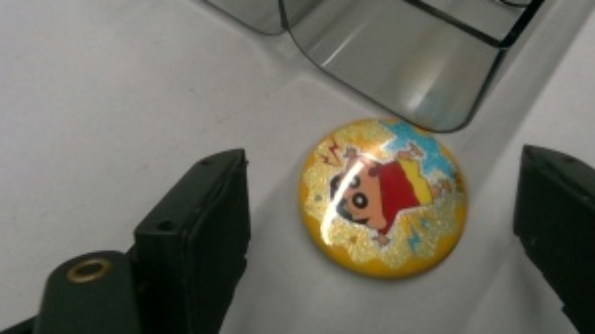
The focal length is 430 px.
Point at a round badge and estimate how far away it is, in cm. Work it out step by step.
Pixel: (383, 195)
Edge pixels: (301, 198), (464, 198)
Size in the image = 464 − 301 = 163 px
Real size ≈ 4.2 cm
Depth = focal length × real size / size in the image = 430 × 4.2 / 163 = 11.1 cm
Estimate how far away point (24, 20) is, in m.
0.148
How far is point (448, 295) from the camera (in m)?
0.105
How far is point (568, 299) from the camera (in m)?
0.076
